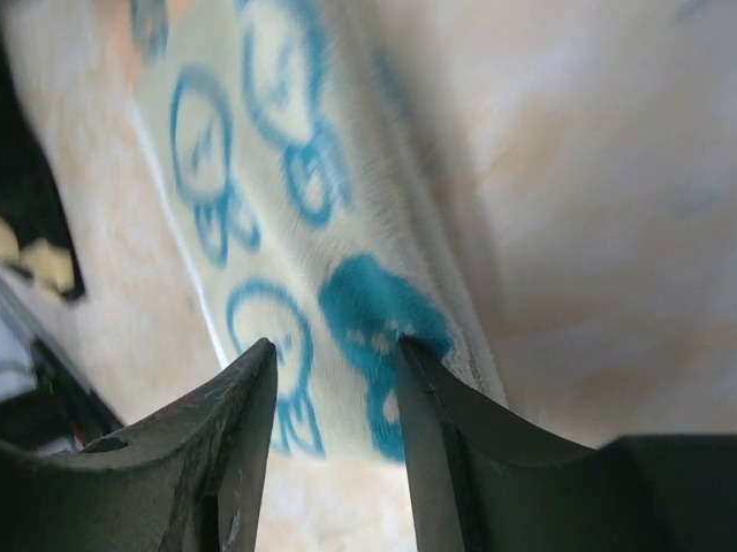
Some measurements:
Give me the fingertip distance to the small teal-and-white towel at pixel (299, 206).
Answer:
Distance is 0.04 m.
